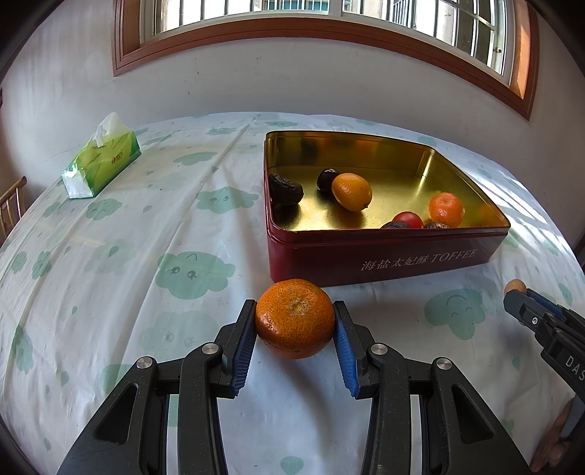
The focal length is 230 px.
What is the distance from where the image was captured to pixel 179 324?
12.8 centimetres

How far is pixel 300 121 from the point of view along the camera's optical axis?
1.394 ft

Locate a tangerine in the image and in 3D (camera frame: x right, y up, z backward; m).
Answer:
(294, 318), at (0.000, -0.031, -0.097)

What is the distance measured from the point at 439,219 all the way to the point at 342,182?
107mm

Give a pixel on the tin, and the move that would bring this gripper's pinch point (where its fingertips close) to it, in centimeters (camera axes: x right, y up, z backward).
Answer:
(384, 255), offset (5.8, 3.0, -0.6)

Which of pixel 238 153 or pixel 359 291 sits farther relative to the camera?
pixel 238 153

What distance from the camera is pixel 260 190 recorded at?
0.764 feet

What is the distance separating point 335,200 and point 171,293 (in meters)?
0.175

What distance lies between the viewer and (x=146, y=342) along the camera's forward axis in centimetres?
11.5

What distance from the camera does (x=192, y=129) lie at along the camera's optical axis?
39.4 cm

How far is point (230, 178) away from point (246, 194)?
0.044m

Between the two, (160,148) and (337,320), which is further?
(160,148)

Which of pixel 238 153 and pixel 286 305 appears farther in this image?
pixel 238 153

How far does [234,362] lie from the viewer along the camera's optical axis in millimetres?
70

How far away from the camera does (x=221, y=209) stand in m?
0.208

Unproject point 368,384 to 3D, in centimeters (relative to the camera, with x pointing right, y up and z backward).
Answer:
(2.5, -4.6, -6.2)

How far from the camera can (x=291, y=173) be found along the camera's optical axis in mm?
260

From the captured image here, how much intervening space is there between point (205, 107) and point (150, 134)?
0.808ft

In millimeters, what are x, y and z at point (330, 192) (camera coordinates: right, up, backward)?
(39, 60, -234)
